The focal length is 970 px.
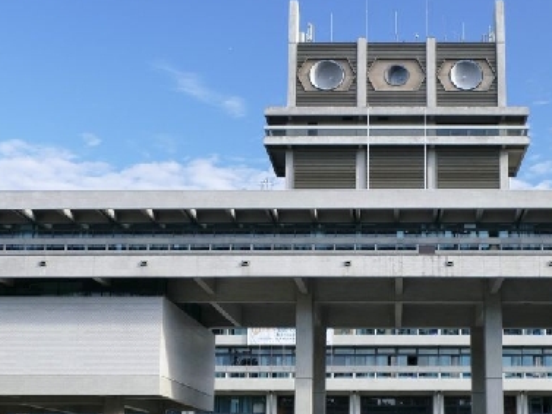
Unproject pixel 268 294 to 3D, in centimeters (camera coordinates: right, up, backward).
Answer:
(-33, -415, -4622)

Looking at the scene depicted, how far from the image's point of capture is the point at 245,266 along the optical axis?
41889 millimetres

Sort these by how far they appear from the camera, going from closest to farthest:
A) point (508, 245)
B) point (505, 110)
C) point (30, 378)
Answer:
point (30, 378) → point (508, 245) → point (505, 110)

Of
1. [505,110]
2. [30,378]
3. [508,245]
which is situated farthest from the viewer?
[505,110]

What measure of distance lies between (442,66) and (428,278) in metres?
27.0

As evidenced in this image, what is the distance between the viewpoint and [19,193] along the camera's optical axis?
172 ft

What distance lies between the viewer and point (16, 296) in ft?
142

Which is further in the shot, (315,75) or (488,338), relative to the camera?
(315,75)

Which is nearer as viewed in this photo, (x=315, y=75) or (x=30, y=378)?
(x=30, y=378)

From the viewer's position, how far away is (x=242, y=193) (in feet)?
173

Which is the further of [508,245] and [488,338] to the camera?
[508,245]

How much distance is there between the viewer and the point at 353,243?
5280 centimetres

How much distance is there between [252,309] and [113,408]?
10.8m

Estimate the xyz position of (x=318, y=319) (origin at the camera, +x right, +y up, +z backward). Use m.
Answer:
(2.13, -5.65, -48.68)

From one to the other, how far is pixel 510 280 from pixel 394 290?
544 cm

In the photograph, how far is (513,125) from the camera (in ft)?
208

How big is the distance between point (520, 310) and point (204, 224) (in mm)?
17451

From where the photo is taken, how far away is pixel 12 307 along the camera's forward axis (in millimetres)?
43028

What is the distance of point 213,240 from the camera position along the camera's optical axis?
52699 mm

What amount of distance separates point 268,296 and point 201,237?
790 centimetres

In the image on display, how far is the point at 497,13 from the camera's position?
218 feet

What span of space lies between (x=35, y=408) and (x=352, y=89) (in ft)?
93.7

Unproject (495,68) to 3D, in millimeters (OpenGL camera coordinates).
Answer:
(14953, 9521, -65566)
